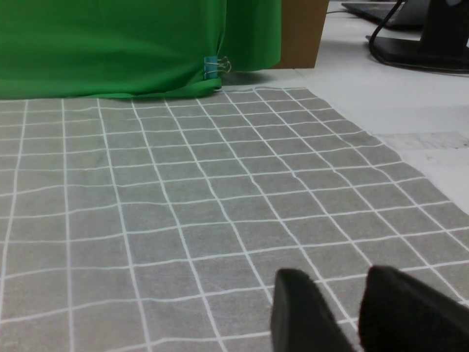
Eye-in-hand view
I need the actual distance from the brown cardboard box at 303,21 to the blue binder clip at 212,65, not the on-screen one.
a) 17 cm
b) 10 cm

a) 17 cm

